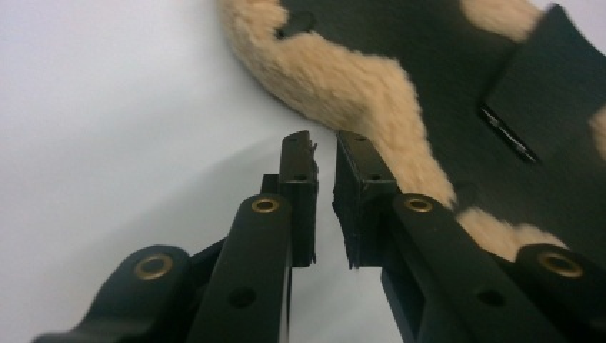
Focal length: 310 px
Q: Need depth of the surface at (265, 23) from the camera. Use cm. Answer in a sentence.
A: In this image, the depth of the surface at (265, 23) is roughly 14.7 cm.
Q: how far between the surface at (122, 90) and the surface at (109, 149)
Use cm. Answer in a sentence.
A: Taking depth into account, the surface at (122, 90) and the surface at (109, 149) are 2.8 cm apart.
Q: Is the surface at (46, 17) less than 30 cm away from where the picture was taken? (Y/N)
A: Y.
